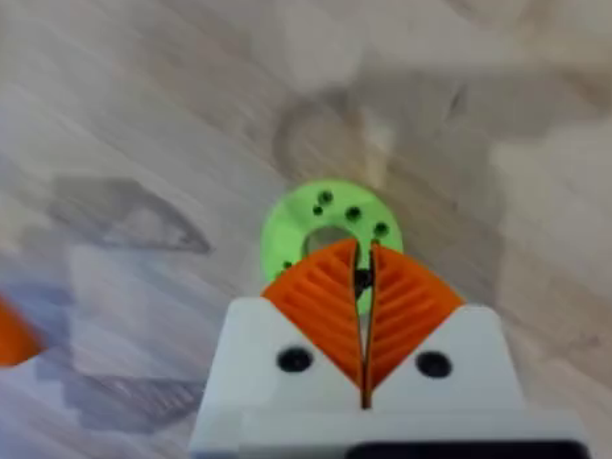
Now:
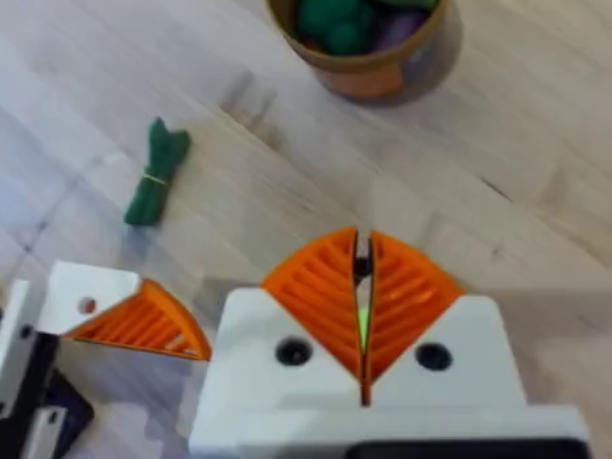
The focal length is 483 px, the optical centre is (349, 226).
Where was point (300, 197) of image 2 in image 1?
[165, 44]
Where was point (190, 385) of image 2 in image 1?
[77, 317]
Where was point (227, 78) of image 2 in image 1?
out of view
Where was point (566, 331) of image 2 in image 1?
[545, 200]
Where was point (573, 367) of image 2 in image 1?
[551, 242]
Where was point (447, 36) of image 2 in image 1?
out of view
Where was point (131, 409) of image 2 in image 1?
hidden
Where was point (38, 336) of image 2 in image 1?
out of view
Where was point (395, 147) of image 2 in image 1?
out of view
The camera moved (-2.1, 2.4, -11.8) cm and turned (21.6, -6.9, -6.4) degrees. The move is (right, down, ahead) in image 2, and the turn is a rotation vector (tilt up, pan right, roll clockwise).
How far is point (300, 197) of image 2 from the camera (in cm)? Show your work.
In image 1: (165, 44)
Lens distortion: small
Corrected for the turn = (165, 44) rotated by (-21.6, 6.9, 6.4) degrees = (249, 223)
Disparity in x = 249 - 300 = -51 px
Pixels from centre = 249 - 349 = -100 px
Depth = (focal length * move right - pixels from centre * move ahead) / disparity = (483 * (-2.1) - (-100) * (-11.8)) / (-51) = (-1014.3 - 1180) / (-51) = -2194.3 / (-51) = 43.0 cm
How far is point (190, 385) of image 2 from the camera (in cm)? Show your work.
In image 1: (77, 317)
Lens distortion: small
Corrected for the turn = (77, 317) rotated by (-21.6, 6.9, 6.4) degrees = (98, 484)
Disparity in y = 484 - 385 = 99 px
Pixels from centre = 484 - 226 = 258 px
Depth = (focal length * move down - pixels from centre * move ahead) / disparity = (483 * 2.4 - 258 * (-11.8)) / 99 = (1159.2 - (-3044.4)) / 99 = 4203.6 / 99 = 42.5 cm
